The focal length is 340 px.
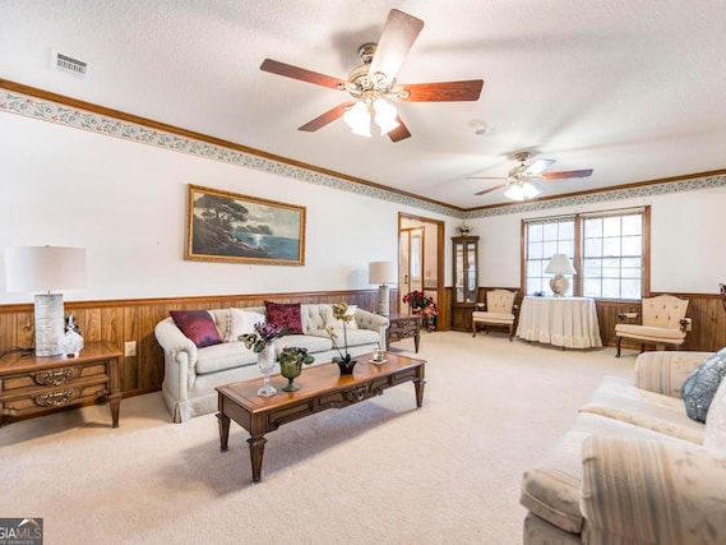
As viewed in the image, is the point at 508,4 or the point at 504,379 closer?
the point at 508,4

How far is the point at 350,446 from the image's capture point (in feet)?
7.52

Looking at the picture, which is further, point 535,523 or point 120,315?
point 120,315

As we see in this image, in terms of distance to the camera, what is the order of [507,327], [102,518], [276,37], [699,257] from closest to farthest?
[102,518], [276,37], [699,257], [507,327]

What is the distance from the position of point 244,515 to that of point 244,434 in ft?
2.73

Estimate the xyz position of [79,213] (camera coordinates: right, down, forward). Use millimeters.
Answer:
(-2395, -498, 2950)

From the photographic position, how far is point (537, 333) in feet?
17.9

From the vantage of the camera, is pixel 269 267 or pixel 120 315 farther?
pixel 269 267

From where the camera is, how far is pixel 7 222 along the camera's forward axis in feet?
8.73

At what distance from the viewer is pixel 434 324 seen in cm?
687

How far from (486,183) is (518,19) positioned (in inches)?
137

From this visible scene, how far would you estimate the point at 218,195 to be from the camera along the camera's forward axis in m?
3.72

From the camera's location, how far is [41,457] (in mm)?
2151

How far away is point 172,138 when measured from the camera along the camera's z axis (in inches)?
135

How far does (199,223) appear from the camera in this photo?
360cm

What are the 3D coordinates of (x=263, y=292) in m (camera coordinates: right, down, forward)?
(-1.20, 0.25, 4.17)

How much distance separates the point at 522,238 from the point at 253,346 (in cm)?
565

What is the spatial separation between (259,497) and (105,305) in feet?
7.61

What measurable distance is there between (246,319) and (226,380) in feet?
2.37

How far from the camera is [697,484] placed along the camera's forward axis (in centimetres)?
80

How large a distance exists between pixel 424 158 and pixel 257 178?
6.61 feet

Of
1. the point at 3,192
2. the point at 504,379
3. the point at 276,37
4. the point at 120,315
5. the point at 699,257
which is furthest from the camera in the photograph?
the point at 699,257

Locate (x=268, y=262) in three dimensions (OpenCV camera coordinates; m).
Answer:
(-1.14, -0.12, 4.17)
